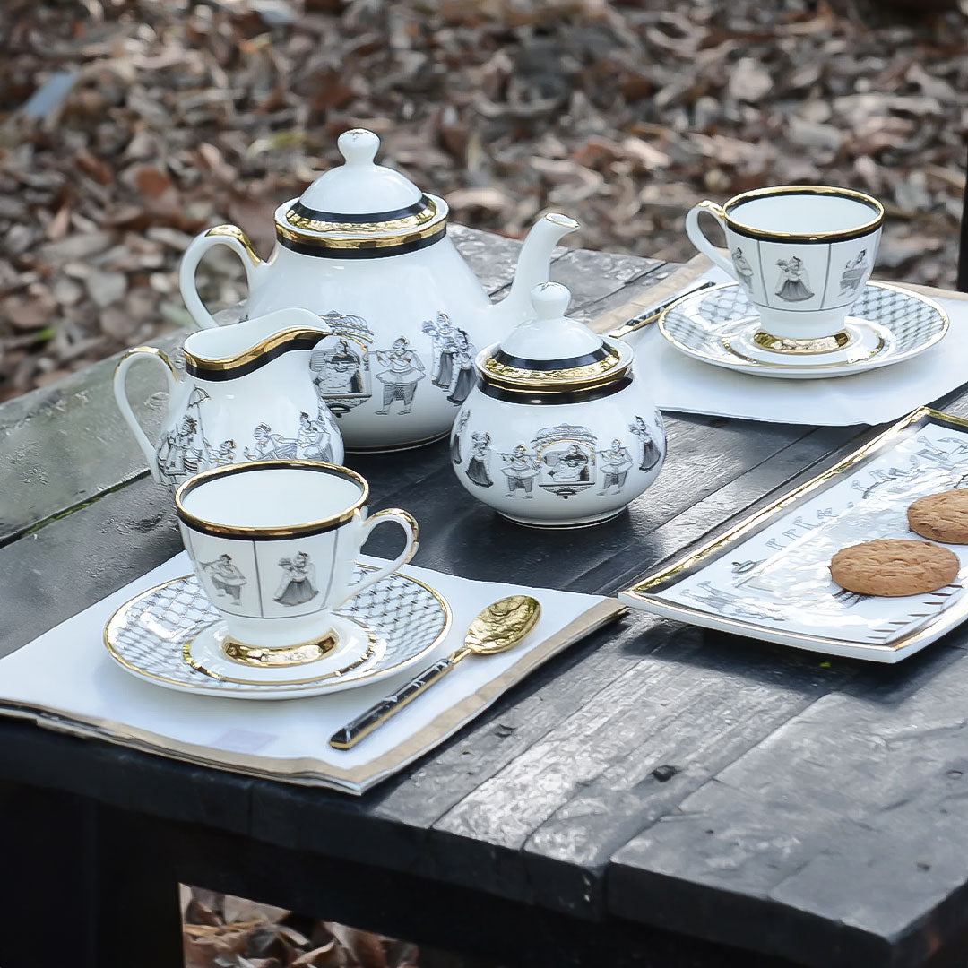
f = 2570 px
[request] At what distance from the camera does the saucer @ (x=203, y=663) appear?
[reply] Roughly 1.127 metres
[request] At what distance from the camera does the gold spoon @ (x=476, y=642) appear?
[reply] Roughly 1.144 metres
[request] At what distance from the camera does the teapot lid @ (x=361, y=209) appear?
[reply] Roughly 1.346 metres
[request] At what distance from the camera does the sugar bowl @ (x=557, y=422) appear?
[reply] Roughly 1.249 metres
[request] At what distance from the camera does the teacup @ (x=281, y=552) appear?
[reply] Roughly 1.097 metres
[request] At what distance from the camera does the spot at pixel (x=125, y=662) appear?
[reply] Roughly 1.119 metres
